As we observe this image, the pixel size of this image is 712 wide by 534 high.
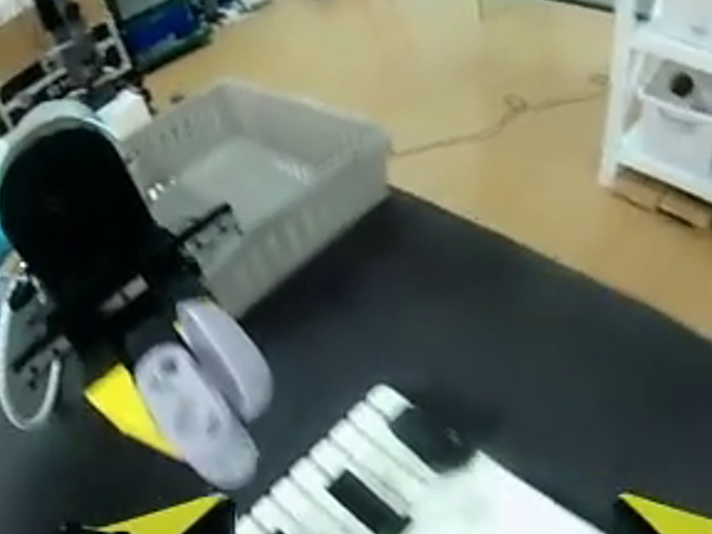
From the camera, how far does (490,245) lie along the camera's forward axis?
1.552 feet

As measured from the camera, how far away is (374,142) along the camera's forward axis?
1.628 feet

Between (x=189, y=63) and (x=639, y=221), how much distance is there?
10.333ft

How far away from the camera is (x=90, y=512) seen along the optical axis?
357mm

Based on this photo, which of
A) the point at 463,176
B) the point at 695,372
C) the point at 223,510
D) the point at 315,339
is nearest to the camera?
the point at 223,510

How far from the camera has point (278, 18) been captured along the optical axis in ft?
12.124

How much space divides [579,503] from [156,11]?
4.143 m

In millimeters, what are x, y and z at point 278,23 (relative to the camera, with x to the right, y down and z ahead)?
(-634, -1823, 3603)

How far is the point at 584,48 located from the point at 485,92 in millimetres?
782

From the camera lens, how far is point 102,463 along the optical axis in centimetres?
38.9

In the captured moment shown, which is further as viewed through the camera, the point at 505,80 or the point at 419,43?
the point at 419,43

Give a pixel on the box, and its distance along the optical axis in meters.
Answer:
(315, 201), 0.475 meters

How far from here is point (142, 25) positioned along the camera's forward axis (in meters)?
3.374

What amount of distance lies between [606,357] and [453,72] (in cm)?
233.0

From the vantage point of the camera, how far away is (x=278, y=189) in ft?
2.010

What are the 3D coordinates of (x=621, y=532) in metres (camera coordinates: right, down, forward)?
(0.052, 0.054, 0.086)

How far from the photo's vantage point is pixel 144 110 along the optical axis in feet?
8.012

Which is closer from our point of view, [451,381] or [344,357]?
[451,381]
